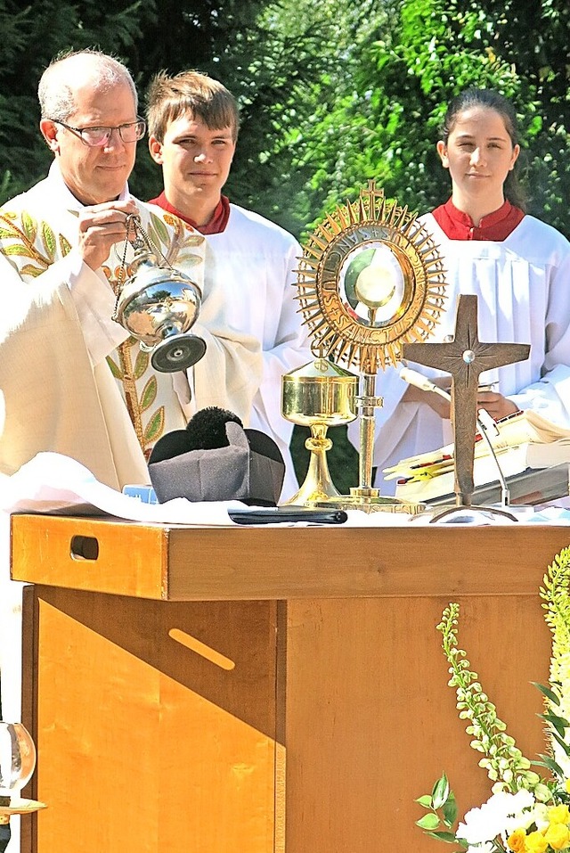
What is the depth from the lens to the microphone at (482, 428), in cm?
713.1
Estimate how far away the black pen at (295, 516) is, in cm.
668.9
